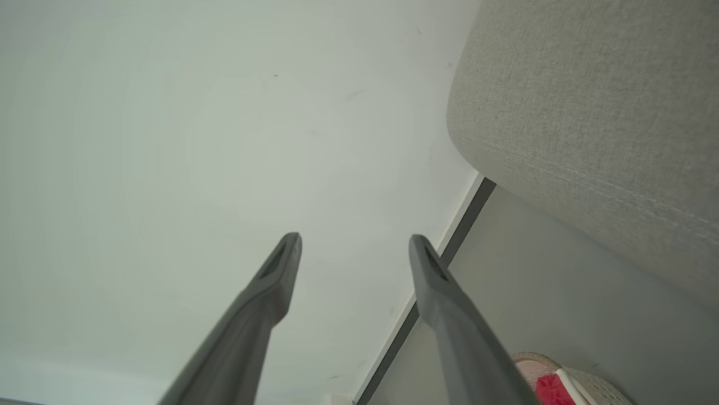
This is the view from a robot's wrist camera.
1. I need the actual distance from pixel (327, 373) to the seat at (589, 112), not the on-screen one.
1.071 m
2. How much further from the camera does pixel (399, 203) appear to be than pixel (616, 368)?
0.338 m
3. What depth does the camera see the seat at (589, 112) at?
0.177 m
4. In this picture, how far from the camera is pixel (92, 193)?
0.616 m
